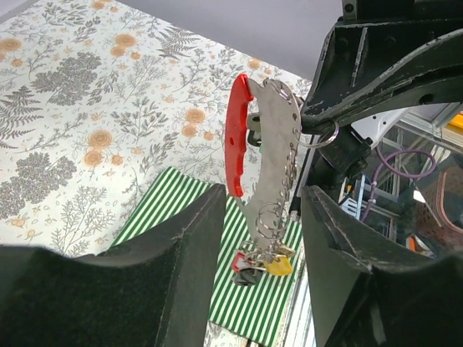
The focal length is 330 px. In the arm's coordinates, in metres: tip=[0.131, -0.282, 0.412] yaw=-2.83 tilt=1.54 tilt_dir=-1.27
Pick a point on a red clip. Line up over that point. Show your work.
Red clip: at (240, 131)
Where the gripper would land: (192, 331)
Offset right in the image ≈ -0.007 m, ignoring height (the point only appears right of the landing spot because of the viewpoint)
Offset up in the image ≈ 0.056 m
Image right, in the arm's axes = (cos(yaw), sin(yaw)) = (cos(-2.83), sin(-2.83)) = (-0.952, -0.307)
Image up, in the arm's axes = (-sin(yaw), cos(yaw)) = (0.307, -0.952)
Move = offset right × image right + offset up × image up = -0.007 × (-0.952, -0.307) + 0.056 × (0.307, -0.952) = (0.024, -0.051) m
Goal = tip + move = (0.131, -0.282) + (0.024, -0.051) = (0.155, -0.333) m
Distance to move = √(0.024² + (-0.051)²) = 0.056 m
Lined up already (within 0.02 m)? 0.056 ≥ 0.02, so no
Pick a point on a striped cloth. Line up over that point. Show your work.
Striped cloth: at (249, 311)
Where the gripper would land: (192, 331)
Offset right in the image ≈ 0.079 m
Offset up in the image ≈ 0.027 m
Image right, in the arm's axes = (cos(yaw), sin(yaw)) = (cos(-2.83), sin(-2.83)) = (-0.952, -0.307)
Image up, in the arm's axes = (-sin(yaw), cos(yaw)) = (0.307, -0.952)
Move = offset right × image right + offset up × image up = 0.079 × (-0.952, -0.307) + 0.027 × (0.307, -0.952) = (-0.067, -0.050) m
Goal = tip + move = (0.131, -0.282) + (-0.067, -0.050) = (0.064, -0.332) m
Distance to move = √((-0.067)² + (-0.050)²) = 0.084 m
Lined up already (within 0.02 m)? 0.084 ≥ 0.02, so no
